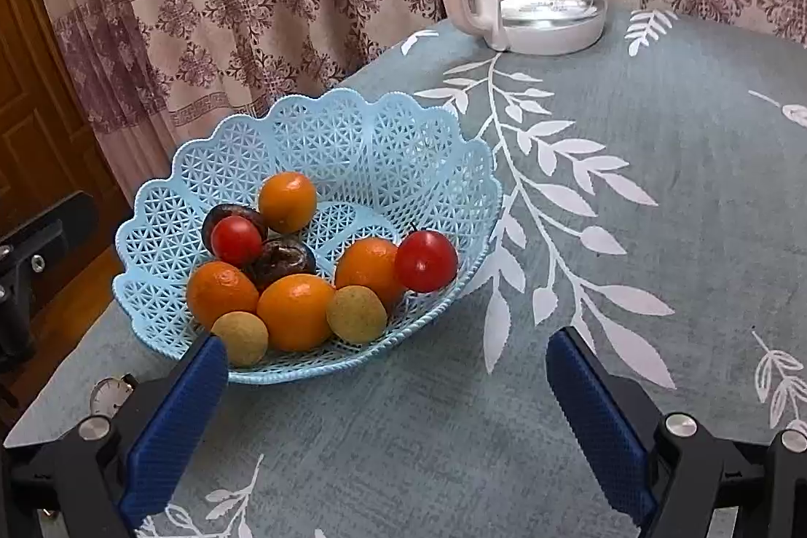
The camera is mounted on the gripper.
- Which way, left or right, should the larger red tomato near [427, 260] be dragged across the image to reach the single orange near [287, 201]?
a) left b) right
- a
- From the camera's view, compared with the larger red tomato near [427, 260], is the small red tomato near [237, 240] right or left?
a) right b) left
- b
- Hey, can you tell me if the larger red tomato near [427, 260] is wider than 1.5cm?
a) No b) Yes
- b
